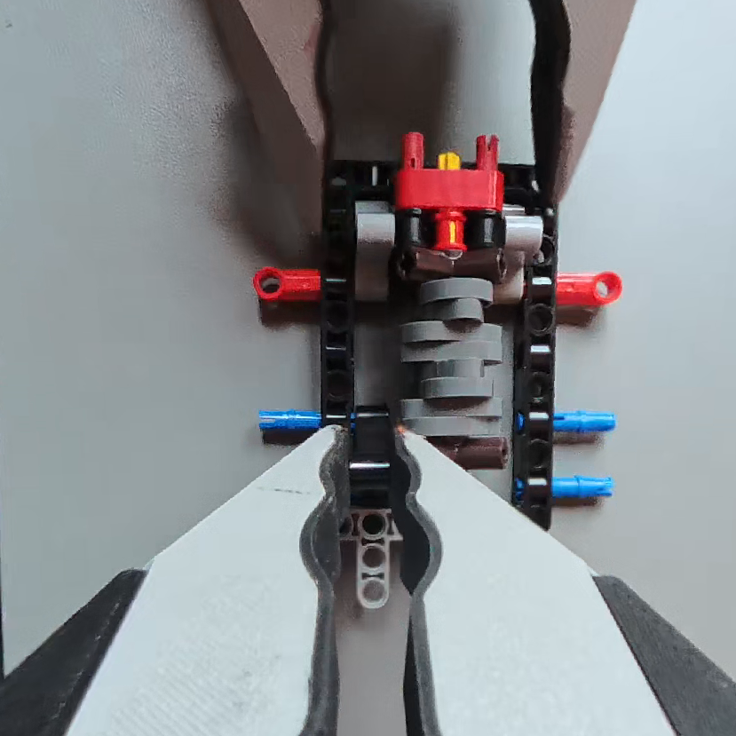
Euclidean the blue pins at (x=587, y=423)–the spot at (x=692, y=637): 0.062 meters.
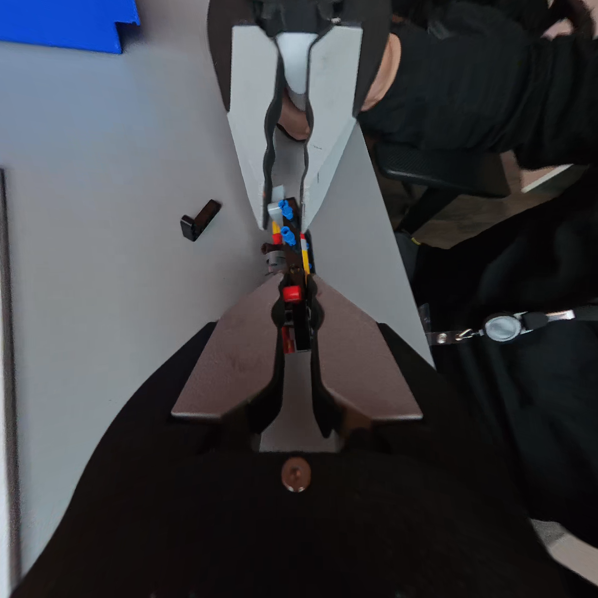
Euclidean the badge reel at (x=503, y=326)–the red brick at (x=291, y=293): 0.239 meters.
